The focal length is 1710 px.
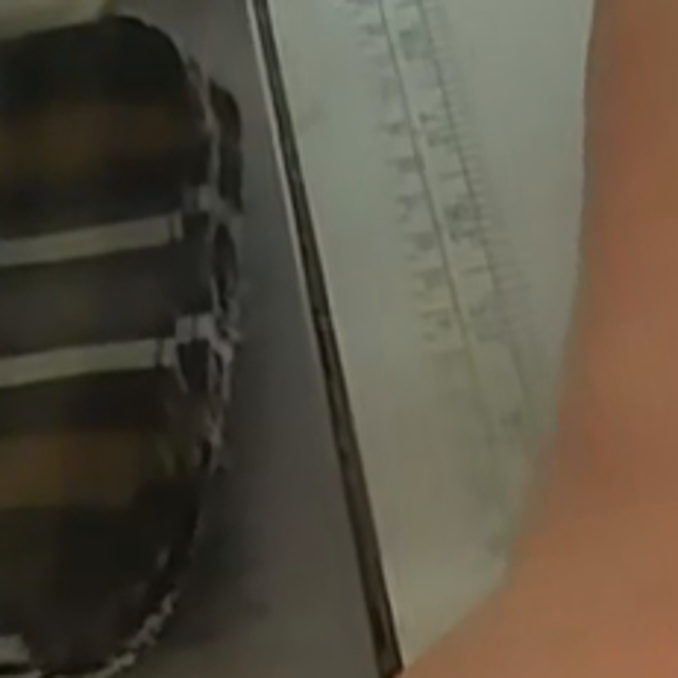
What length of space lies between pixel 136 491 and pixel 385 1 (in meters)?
0.14

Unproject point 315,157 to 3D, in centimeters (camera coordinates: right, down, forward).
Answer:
(-0.5, -4.0, 37.2)

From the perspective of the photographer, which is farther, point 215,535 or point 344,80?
point 344,80

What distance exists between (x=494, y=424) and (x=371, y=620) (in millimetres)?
45

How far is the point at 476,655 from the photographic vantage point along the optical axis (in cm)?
24.2

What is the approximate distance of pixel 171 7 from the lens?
393mm

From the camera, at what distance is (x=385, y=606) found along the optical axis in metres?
0.32

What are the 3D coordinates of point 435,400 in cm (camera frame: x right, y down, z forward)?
(1.9, 1.2, 33.5)

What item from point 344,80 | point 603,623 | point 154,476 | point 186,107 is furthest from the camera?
point 344,80

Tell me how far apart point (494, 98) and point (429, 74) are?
16 mm

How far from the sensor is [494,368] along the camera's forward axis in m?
0.34

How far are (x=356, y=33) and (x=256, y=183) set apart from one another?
6.3 cm

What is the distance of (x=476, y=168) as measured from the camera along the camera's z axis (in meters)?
0.36

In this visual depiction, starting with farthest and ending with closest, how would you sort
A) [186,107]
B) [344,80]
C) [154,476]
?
[344,80] > [186,107] > [154,476]

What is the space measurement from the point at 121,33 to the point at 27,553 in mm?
101

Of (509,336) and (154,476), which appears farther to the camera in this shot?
(509,336)

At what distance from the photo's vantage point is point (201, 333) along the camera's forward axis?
314 mm

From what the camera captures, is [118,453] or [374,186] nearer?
[118,453]

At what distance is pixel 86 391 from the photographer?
31.0 cm

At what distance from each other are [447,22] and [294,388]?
100mm

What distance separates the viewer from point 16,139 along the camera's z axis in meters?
0.34

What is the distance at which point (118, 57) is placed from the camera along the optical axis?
0.33m

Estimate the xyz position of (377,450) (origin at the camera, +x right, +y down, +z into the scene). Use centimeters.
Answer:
(0.7, 2.1, 33.3)
